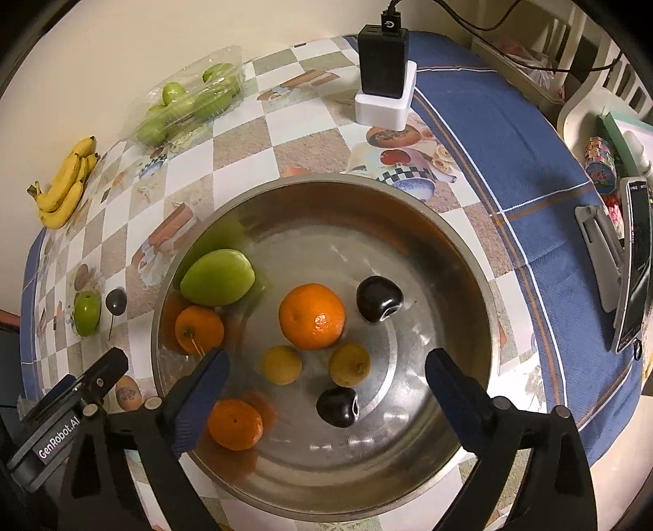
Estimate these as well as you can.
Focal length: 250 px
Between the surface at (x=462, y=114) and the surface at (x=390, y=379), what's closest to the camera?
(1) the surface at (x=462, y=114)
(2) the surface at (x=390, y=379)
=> (2) the surface at (x=390, y=379)
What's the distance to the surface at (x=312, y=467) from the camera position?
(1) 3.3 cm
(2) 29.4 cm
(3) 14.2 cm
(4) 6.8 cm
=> (3) 14.2 cm
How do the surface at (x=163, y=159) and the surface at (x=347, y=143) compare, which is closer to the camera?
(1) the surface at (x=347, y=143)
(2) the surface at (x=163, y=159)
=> (1) the surface at (x=347, y=143)
